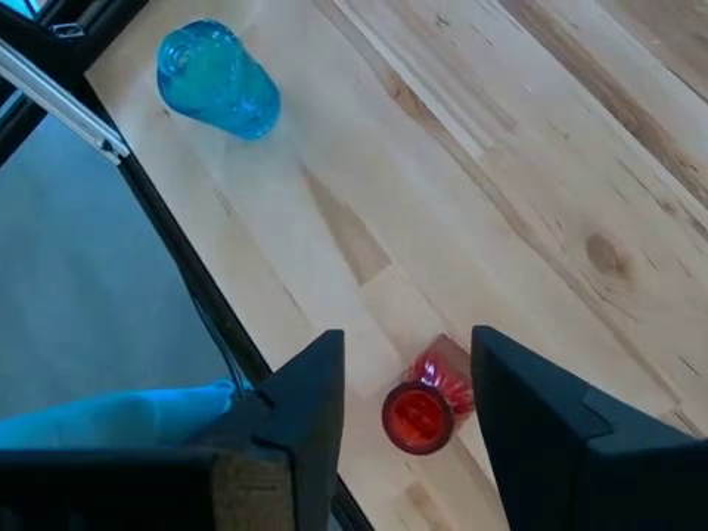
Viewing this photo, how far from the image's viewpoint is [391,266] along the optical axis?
0.366m

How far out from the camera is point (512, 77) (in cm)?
34.5

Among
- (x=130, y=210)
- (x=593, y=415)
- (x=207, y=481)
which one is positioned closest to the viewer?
(x=207, y=481)

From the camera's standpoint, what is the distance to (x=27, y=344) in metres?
1.649

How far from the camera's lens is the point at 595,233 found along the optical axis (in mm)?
320

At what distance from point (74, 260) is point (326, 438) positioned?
1785 millimetres

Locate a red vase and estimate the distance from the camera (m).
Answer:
(416, 416), 0.244 m

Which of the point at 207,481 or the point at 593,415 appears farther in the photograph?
the point at 593,415

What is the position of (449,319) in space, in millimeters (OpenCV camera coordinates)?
(70, 39, 349)

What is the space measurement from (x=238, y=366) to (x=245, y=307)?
49 millimetres

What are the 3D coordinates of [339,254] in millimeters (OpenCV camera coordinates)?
(-11, -9, 381)

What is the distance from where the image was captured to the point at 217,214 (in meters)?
0.421

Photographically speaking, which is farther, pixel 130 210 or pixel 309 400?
pixel 130 210

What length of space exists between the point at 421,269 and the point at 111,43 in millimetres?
386

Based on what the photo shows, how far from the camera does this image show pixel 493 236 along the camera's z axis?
1.123ft

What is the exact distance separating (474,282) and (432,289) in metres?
0.030

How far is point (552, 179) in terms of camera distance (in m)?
0.332

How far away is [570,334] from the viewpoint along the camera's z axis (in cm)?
32.1
